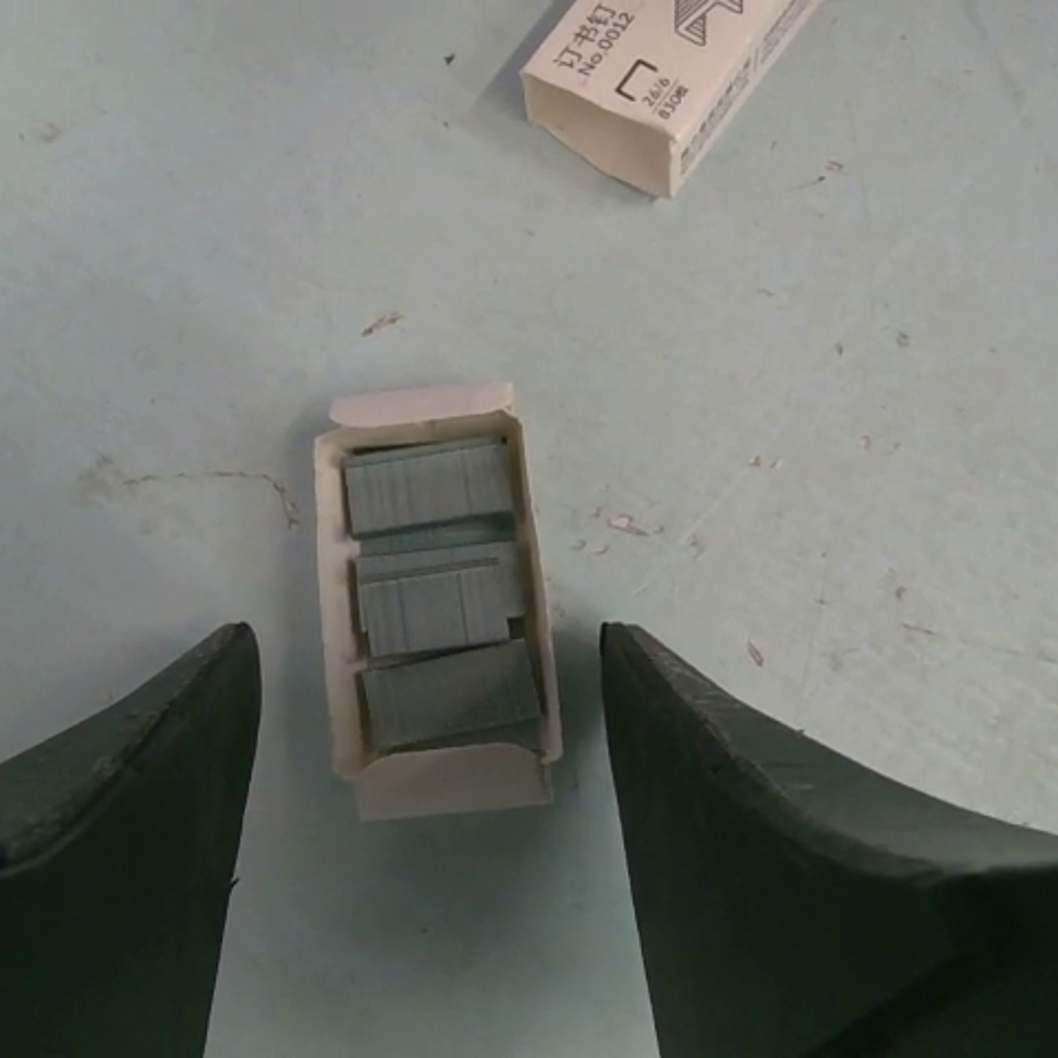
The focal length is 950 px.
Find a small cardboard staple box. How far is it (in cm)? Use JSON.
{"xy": [483, 776], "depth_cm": 14.6}
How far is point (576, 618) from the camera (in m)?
0.156
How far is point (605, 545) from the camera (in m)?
0.157
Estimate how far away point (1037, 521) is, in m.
0.152
